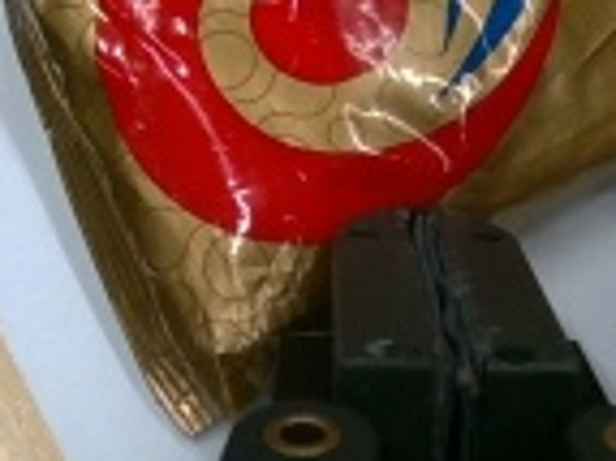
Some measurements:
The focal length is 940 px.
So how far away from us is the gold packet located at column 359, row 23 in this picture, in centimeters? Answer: 10.4
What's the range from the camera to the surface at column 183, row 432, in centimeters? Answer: 11.2
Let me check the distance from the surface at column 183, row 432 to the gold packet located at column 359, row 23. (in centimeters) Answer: 5.2
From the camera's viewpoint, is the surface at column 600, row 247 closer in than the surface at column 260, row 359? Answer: No
